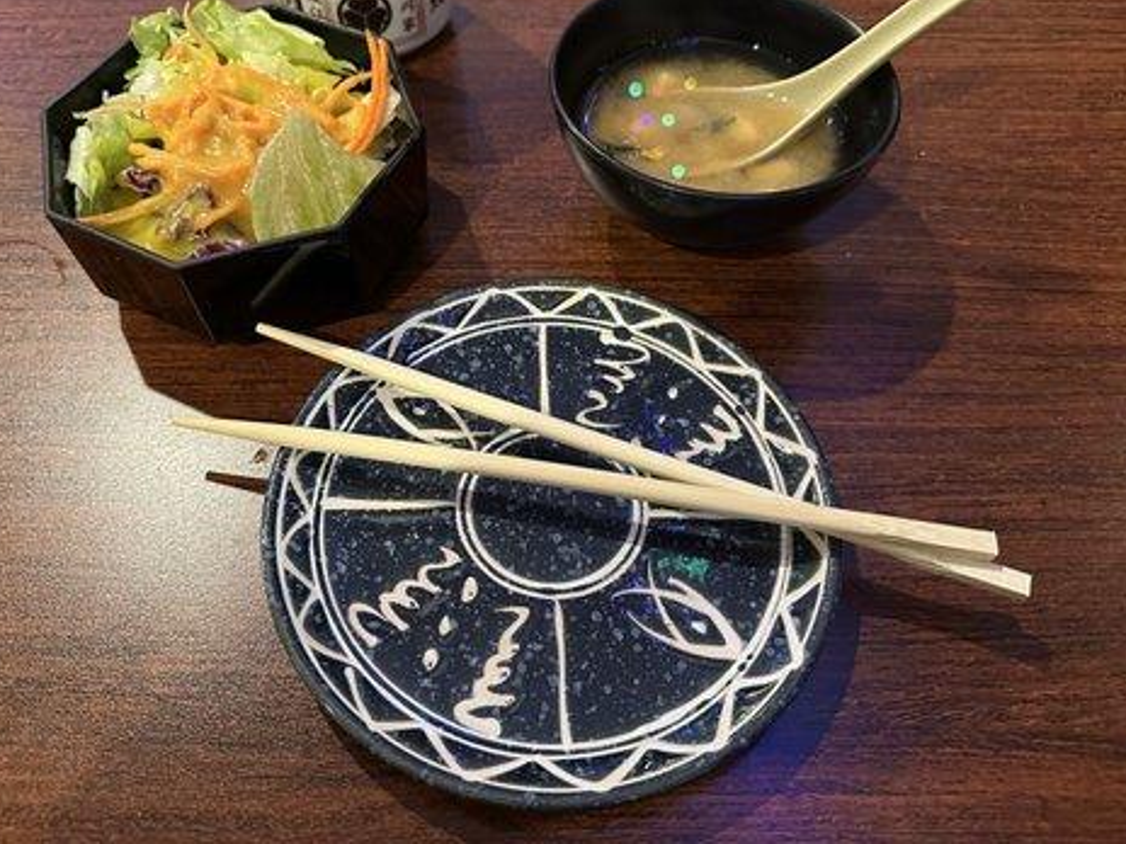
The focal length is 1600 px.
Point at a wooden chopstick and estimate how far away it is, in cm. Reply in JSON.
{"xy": [610, 483], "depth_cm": 44.3}
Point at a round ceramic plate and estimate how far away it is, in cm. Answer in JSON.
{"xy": [544, 568], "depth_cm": 44.4}
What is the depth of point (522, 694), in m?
0.419
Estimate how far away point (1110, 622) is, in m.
0.448
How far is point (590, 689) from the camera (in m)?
0.421
